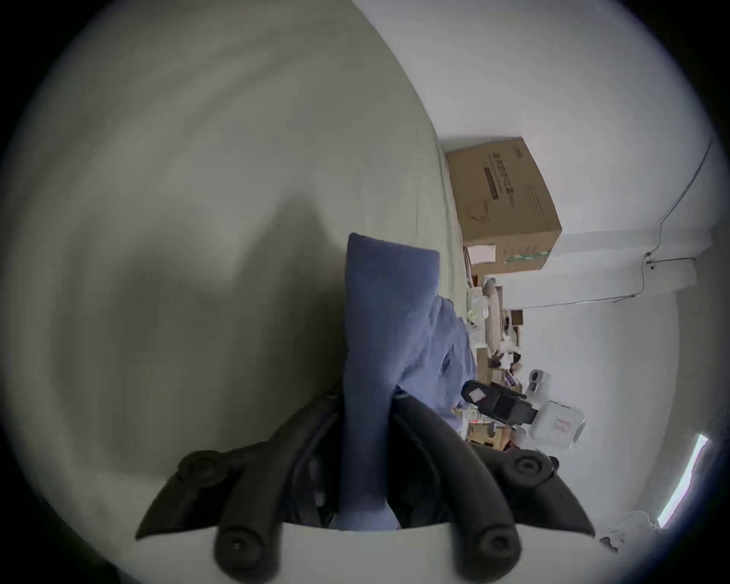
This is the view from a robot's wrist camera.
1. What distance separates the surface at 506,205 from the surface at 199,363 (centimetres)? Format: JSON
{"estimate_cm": 112.0}
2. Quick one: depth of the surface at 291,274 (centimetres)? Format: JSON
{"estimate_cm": 9.9}
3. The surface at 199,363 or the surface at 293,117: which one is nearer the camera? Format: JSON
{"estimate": "surface at 199,363"}
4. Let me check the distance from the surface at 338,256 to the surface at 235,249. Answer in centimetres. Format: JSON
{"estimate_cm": 6.7}
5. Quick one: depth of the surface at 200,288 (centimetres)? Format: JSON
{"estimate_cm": 6.1}
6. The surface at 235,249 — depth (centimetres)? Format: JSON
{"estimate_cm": 7.5}
